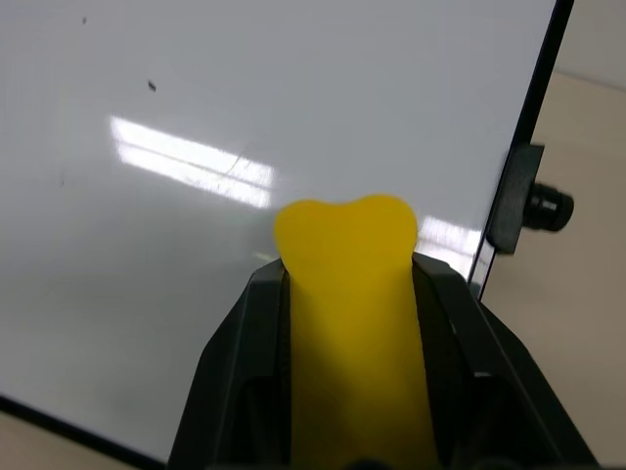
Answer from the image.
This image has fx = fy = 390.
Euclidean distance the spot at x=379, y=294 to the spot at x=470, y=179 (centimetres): 4.8
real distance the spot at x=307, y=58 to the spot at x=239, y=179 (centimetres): 4.3
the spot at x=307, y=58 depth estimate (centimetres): 11.6
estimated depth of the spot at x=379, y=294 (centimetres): 8.7
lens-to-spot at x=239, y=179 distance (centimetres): 11.3
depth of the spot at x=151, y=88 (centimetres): 11.6
